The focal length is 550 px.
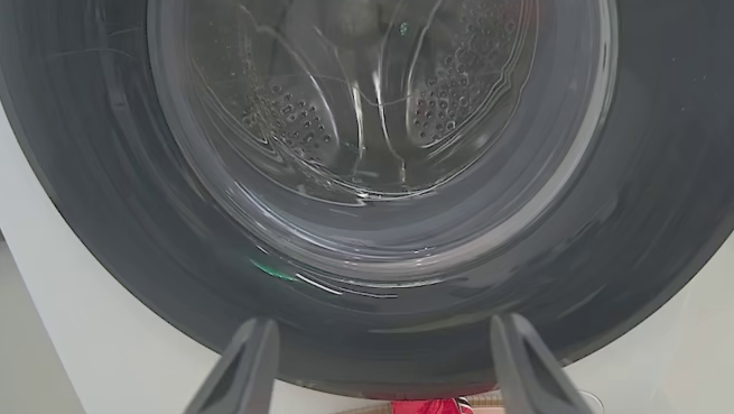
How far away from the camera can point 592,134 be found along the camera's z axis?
1.241ft

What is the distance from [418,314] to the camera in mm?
421

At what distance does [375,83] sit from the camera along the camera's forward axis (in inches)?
16.85

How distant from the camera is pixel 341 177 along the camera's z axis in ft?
1.507

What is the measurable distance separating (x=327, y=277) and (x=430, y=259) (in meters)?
0.082

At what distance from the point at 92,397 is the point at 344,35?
39.8 centimetres

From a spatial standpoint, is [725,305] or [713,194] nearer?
[713,194]

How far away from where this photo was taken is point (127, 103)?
37.4 cm

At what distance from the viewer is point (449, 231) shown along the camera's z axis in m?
0.442

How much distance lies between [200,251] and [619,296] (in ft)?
0.984

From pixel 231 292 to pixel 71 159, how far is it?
144 millimetres

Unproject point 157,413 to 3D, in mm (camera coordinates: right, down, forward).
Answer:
(-199, 198, 513)

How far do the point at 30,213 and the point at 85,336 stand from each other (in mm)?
121

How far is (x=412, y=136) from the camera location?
17.56 inches

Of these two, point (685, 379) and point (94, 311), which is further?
point (685, 379)

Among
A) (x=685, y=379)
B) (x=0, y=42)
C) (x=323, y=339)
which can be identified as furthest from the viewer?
(x=685, y=379)

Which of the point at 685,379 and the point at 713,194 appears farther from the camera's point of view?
the point at 685,379

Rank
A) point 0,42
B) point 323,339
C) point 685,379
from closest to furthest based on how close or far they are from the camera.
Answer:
1. point 0,42
2. point 323,339
3. point 685,379

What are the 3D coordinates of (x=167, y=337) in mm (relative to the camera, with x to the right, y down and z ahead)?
(-171, 114, 469)

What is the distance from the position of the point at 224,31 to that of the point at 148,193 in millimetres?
126

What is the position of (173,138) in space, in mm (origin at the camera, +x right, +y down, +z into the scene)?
(-140, -49, 403)

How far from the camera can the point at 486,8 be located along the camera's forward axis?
15.41 inches

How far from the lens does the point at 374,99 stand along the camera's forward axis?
43.4cm
